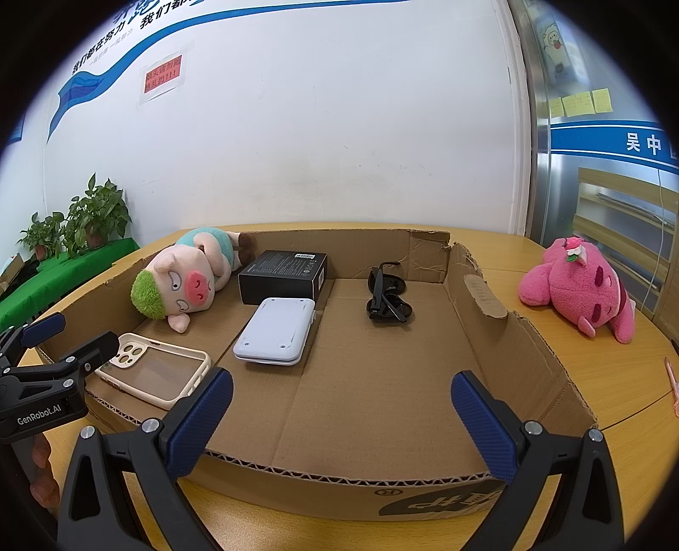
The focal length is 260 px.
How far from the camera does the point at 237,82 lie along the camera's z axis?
0.64 meters

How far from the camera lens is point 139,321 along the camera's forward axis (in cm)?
28.1

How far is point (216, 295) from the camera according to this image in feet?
1.17

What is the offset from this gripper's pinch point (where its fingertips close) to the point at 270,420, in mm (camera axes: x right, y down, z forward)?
(-54, 59, 46)

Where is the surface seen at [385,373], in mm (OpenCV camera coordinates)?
(39, 70, 221)

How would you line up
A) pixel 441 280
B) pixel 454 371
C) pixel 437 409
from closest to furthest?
pixel 437 409, pixel 454 371, pixel 441 280

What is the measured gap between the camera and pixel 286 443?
0.16 m

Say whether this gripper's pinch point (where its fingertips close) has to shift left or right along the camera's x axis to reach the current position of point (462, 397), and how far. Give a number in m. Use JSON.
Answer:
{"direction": "right", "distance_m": 0.049}

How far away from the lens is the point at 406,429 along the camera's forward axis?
0.17m

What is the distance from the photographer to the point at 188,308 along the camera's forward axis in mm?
285

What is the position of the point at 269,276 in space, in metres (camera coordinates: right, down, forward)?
(-0.088, -0.021, 0.310)

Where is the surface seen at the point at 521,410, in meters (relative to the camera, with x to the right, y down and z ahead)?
(0.127, 0.083, 0.138)

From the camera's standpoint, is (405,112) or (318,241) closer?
(318,241)

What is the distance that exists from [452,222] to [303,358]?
0.77 metres

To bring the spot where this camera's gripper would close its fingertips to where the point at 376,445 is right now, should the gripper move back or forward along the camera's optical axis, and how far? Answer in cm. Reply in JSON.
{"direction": "forward", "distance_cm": 2.6}

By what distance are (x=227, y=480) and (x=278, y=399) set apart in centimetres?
10.0

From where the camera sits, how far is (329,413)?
18.2cm

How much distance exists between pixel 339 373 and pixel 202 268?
0.20 meters

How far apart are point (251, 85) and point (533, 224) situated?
3.640ft

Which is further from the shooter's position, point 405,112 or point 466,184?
point 466,184

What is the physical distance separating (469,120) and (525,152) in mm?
236

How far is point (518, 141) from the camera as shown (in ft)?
2.08

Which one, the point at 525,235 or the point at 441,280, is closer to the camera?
the point at 441,280

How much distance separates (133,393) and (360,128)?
85.4 cm

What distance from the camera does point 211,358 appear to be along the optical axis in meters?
0.23

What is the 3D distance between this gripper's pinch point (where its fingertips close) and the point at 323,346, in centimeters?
13.0

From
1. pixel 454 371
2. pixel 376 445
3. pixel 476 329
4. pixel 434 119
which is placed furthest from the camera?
pixel 434 119
